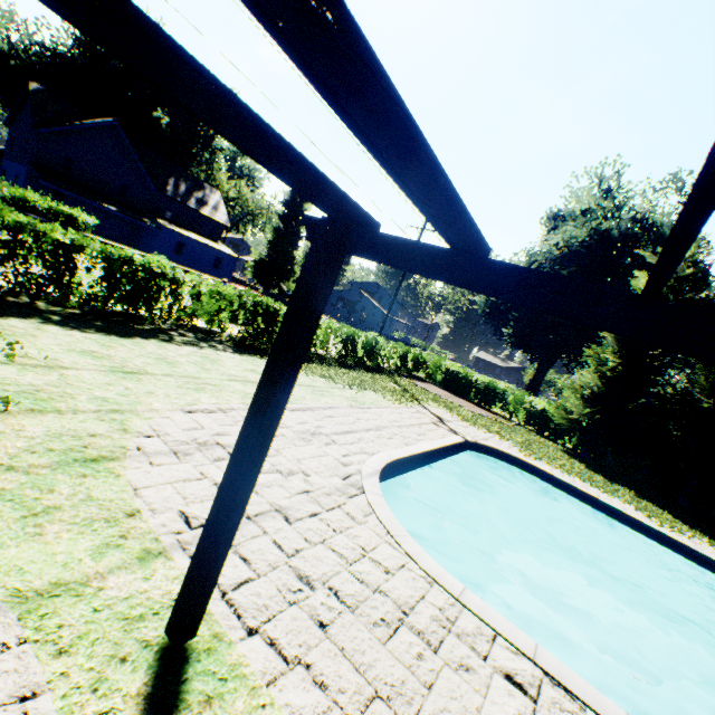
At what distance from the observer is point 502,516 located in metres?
12.9

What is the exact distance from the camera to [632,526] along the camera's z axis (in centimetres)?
1102

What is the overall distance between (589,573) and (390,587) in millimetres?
11316

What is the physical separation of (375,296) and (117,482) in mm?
72272

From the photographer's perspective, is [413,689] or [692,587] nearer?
[413,689]

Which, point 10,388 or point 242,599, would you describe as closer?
point 242,599

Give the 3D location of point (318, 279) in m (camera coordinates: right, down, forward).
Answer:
(-0.23, -0.47, 2.14)

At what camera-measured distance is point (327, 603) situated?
330 centimetres

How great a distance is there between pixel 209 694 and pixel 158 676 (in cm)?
34

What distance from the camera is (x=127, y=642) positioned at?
93.0 inches

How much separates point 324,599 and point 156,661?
4.75 ft

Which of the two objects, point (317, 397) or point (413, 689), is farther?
point (317, 397)

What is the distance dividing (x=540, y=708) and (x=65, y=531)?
171 inches

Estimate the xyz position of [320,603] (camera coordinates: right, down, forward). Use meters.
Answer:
(-0.34, 2.25, 3.27)

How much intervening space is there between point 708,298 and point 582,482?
112 feet

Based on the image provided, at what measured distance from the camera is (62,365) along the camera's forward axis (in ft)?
18.9

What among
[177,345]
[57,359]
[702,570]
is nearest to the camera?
[57,359]

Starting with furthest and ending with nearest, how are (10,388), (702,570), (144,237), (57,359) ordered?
(144,237) > (702,570) > (57,359) > (10,388)

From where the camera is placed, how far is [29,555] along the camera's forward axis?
2.66 meters

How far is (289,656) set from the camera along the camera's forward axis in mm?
2695

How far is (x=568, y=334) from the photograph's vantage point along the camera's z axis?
32906 millimetres

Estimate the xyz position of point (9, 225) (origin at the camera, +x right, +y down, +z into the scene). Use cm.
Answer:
(-712, -271, 732)

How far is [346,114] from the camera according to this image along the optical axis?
938 millimetres
